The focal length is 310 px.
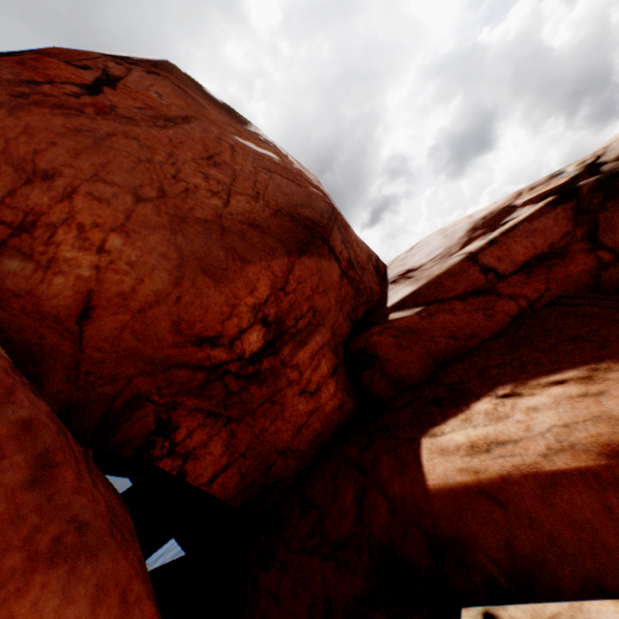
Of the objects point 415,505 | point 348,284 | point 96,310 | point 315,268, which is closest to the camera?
point 415,505

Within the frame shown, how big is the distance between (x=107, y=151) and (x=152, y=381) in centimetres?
435

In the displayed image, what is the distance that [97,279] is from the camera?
5023 mm

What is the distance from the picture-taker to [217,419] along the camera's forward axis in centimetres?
639

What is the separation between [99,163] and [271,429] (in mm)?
6165

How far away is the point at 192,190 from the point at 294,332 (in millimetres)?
3758

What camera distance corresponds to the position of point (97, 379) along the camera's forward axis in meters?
5.54

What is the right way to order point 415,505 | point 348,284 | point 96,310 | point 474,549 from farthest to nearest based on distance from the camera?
point 348,284 > point 96,310 > point 415,505 > point 474,549

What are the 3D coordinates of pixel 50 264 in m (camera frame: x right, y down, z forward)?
(-4.09, -0.71, 4.89)

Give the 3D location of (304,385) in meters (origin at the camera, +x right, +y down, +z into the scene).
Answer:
(-0.12, 1.70, 6.94)

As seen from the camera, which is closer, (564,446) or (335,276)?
(564,446)

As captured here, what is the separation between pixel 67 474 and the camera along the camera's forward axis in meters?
2.84

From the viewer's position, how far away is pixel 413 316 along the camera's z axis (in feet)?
26.0

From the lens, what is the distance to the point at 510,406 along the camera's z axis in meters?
5.43

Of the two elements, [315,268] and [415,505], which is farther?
[315,268]

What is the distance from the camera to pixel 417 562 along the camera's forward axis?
4.43 metres

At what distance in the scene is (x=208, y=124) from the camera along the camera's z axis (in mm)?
8172

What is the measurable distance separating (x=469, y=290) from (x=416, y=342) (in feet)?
6.50

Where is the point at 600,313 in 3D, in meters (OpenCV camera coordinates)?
(5.89, 0.09, 6.27)

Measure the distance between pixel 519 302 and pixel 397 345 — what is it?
3.13m

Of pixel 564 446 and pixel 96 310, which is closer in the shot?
pixel 564 446

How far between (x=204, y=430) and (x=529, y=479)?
558 centimetres

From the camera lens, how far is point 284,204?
306 inches
